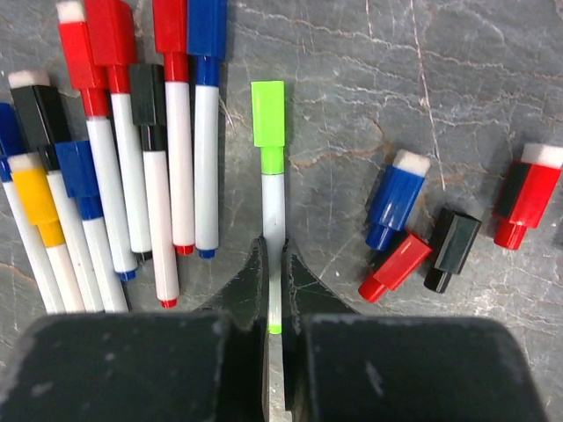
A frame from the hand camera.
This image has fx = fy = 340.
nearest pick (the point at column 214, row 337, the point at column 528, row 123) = The point at column 214, row 337.
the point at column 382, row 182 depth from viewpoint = 13.7cm.
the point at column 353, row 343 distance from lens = 3.3cm.
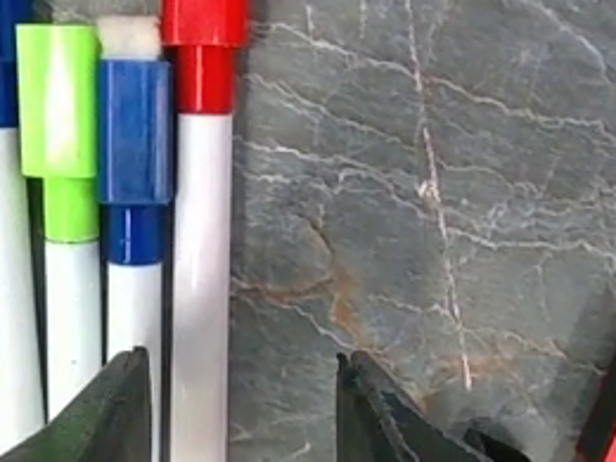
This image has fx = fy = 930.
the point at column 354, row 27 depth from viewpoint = 15.4cm.
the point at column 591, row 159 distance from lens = 15.7cm.
